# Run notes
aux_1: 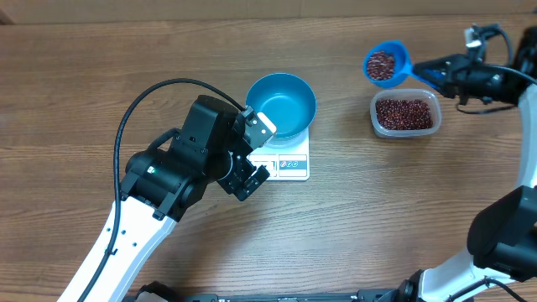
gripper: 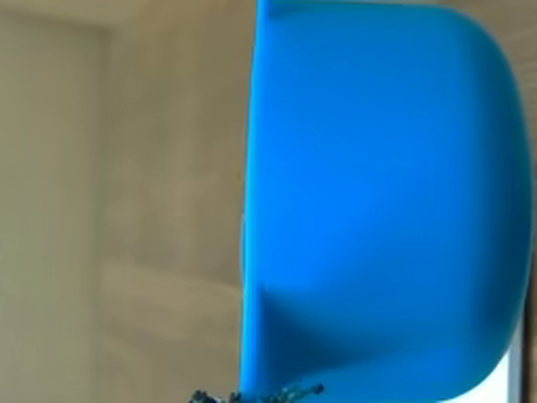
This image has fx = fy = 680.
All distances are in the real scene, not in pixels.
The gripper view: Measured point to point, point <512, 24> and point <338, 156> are 34 centimetres apart.
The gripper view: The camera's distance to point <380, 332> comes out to 9 centimetres.
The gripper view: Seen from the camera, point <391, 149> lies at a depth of 9 centimetres.
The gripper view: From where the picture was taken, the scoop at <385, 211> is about 9 centimetres away.
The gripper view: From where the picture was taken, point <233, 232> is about 70 centimetres away.
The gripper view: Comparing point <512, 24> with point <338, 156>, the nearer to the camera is point <338, 156>.
